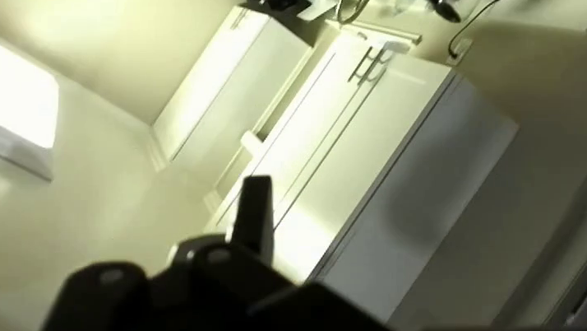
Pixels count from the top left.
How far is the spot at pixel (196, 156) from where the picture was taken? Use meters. Depth: 3.361 meters.
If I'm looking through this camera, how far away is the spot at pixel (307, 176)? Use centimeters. That's 214.9 centimeters.
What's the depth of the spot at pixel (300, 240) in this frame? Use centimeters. That's 194.3 centimeters.
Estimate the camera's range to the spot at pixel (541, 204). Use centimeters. The depth is 163.4 centimeters.
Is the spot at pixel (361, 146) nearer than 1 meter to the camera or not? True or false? False.
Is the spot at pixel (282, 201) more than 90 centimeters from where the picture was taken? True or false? True.
